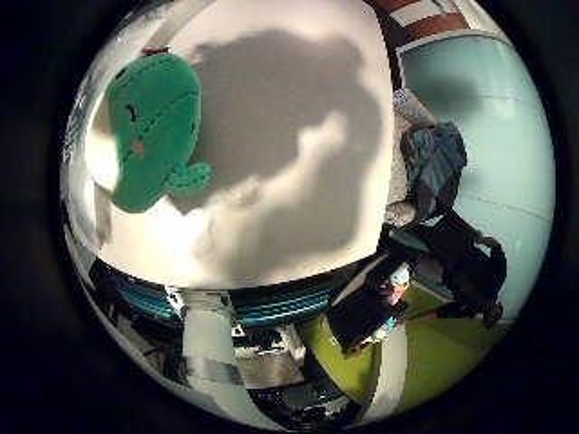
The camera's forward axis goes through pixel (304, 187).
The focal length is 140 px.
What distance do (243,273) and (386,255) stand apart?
1065mm

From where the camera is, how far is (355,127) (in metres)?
0.203

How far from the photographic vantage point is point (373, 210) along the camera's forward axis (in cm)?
25.0

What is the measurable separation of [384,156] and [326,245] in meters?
0.200

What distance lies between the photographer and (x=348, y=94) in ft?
0.621

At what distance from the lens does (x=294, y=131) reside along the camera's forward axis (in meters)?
0.161

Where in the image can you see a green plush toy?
(154,127)

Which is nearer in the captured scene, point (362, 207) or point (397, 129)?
point (362, 207)

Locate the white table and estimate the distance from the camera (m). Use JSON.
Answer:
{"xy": [308, 109], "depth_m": 0.165}

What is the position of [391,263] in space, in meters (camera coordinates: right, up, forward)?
(0.605, -0.562, 0.785)

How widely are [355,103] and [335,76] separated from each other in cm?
5.5

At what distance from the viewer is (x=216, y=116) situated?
12.0cm

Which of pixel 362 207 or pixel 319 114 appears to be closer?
pixel 319 114

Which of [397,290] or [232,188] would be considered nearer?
[232,188]

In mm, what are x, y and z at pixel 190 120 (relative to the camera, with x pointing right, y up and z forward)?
(-86, 47, 74)

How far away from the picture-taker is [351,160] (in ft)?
0.681

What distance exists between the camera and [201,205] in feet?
0.414

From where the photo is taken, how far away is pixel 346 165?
20.4cm

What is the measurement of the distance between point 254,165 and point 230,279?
6.31 inches
